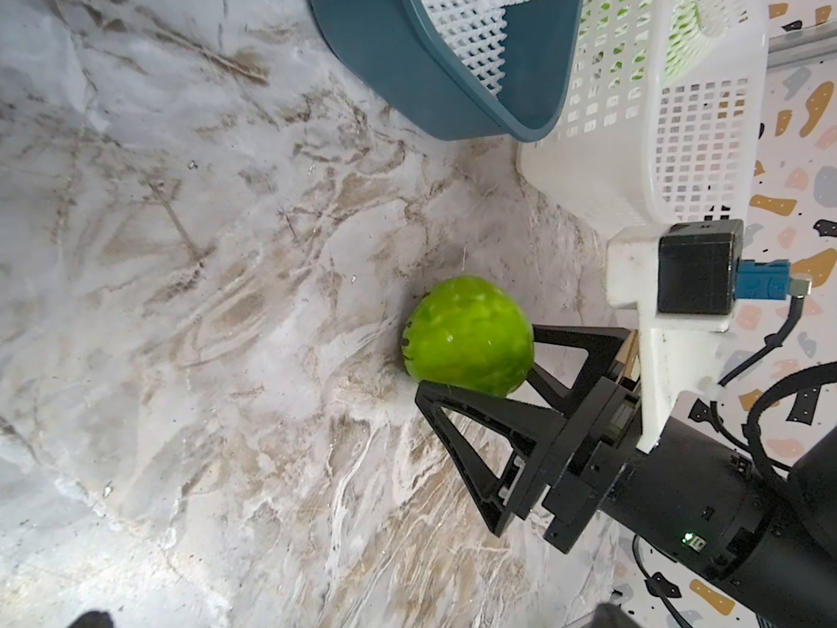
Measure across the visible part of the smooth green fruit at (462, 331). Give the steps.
Real size ≈ 7.0 cm
Edges: (408, 320), (533, 346)
Apparent size = √((533 − 408)² + (346 − 320)²) = 128 px
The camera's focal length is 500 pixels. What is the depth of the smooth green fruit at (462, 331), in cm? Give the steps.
Distance = focal length × real size ÷ apparent size = 500 × 7.0 ÷ 128 = 27.3 cm
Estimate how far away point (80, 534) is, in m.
0.187
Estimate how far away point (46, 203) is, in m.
0.168
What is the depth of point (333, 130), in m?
0.253
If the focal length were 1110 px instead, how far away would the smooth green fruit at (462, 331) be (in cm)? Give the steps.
Distance = focal length × real size ÷ apparent size = 1110 × 7.0 ÷ 128 = 60.7 cm
